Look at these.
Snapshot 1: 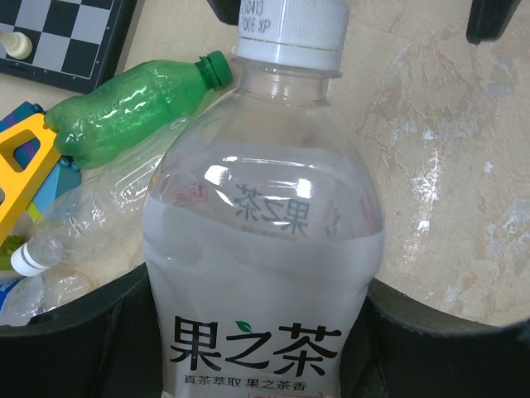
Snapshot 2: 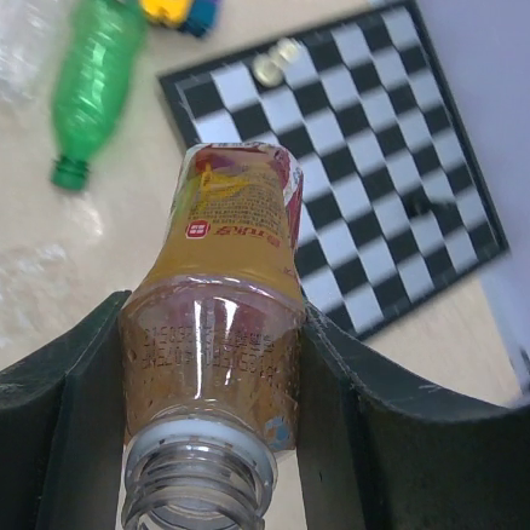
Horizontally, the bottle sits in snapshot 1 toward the left.
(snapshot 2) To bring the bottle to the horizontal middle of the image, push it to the right.
